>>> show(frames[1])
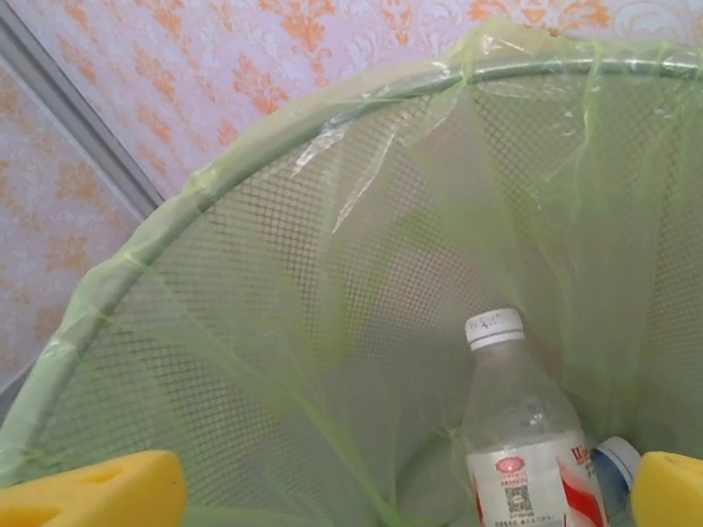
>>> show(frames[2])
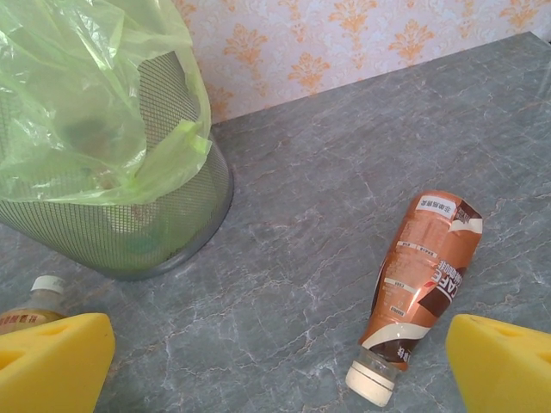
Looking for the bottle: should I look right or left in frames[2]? Right.
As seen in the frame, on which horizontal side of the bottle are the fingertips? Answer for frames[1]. Left.
